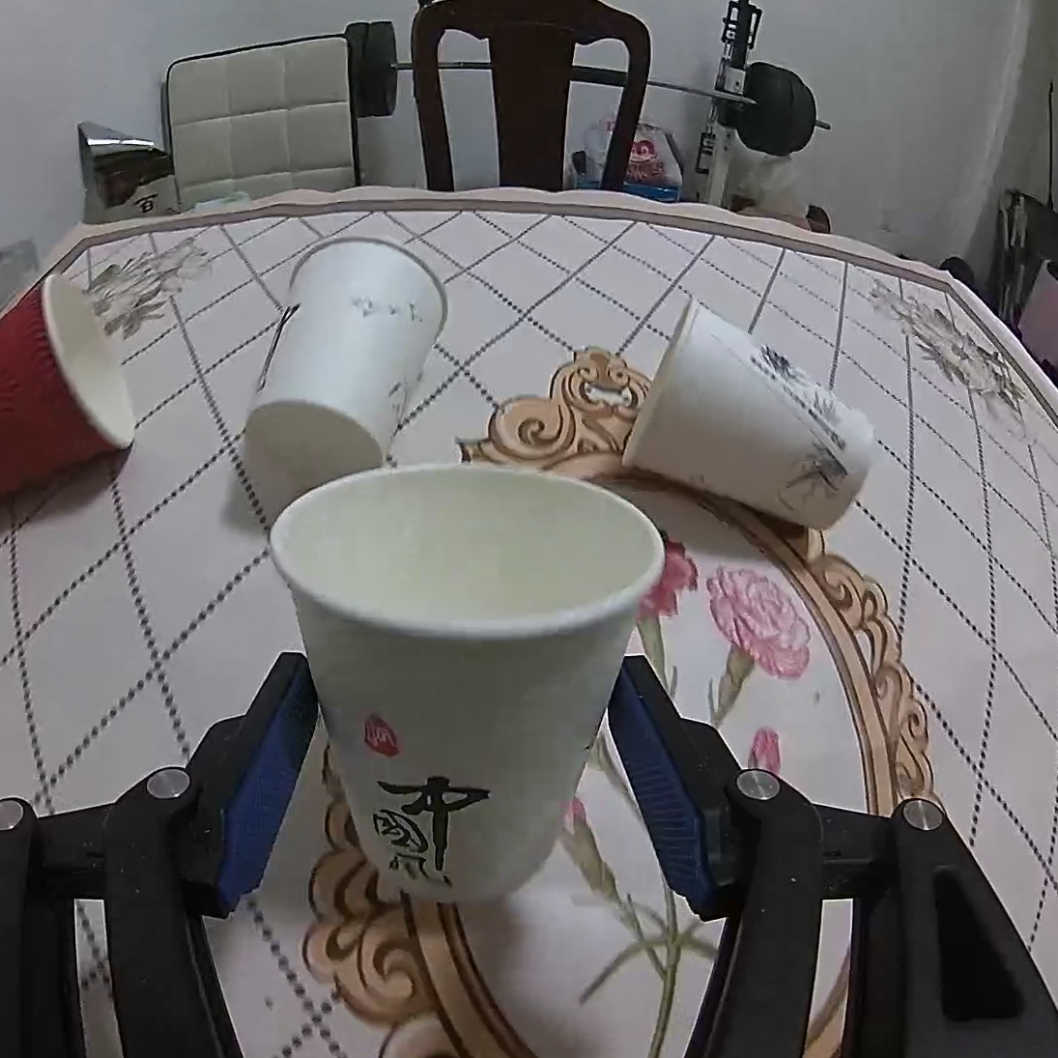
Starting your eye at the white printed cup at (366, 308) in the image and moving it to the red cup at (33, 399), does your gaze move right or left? Left.
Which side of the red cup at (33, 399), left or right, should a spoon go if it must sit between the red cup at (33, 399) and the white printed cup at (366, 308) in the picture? Right.
